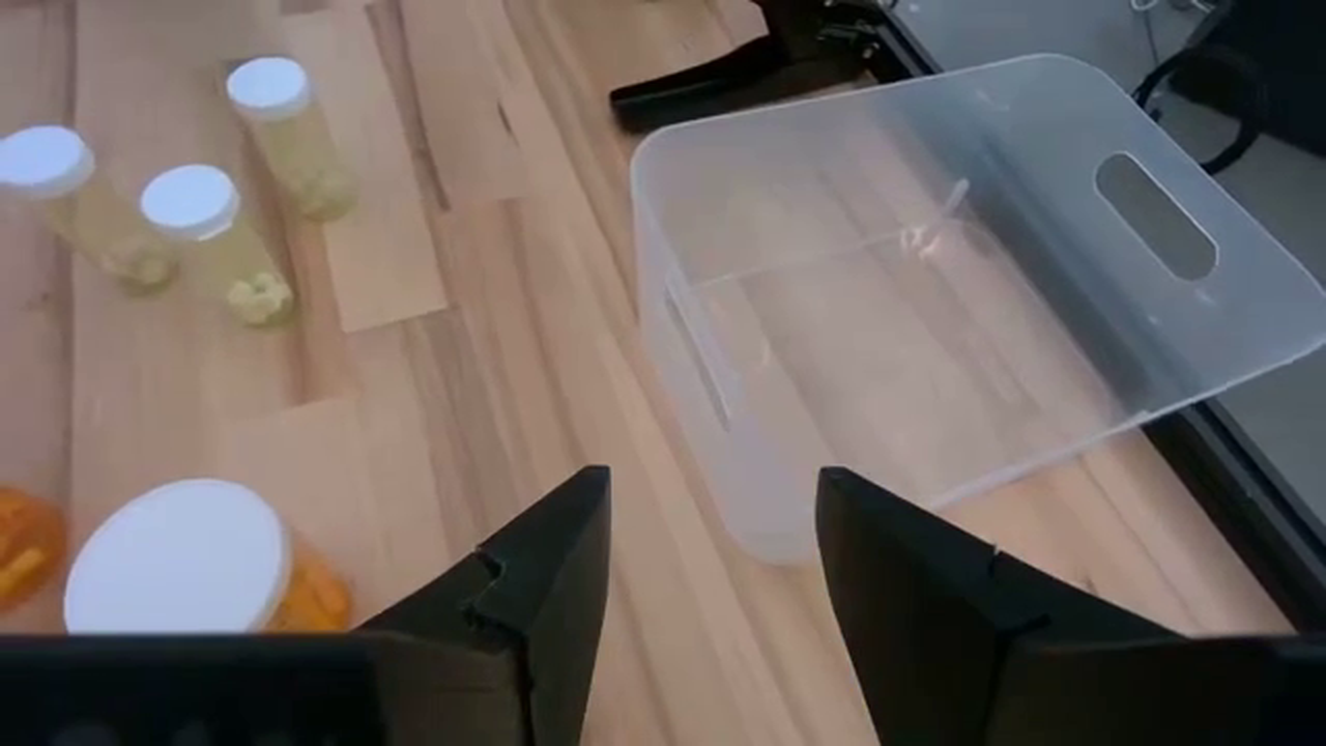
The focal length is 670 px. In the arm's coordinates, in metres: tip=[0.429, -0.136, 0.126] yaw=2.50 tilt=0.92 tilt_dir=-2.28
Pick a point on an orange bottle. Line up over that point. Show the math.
Orange bottle: pixel (185, 564)
Spot straight below the gripper: (661, 642)
Error right in the picture ≈ -0.117 m
Error up in the picture ≈ 0.003 m
Picture right, in the arm's axes = (cos(yaw), sin(yaw)) = (cos(2.50), sin(2.50)) = (-0.801, 0.598)
Picture up, in the arm's axes = (-sin(yaw), cos(yaw)) = (-0.598, -0.801)
Move = error right × picture right + error up × picture up = -0.117 × (-0.801, 0.598) + 0.003 × (-0.598, -0.801) = (0.092, -0.072) m
New position = tip + move = (0.429, -0.136) + (0.092, -0.072) = (0.521, -0.208) m
Distance to move = √(0.092² + (-0.072)²) = 0.117 m
Lined up before moving (within 0.02 m)? 0.117 ≥ 0.02, so no
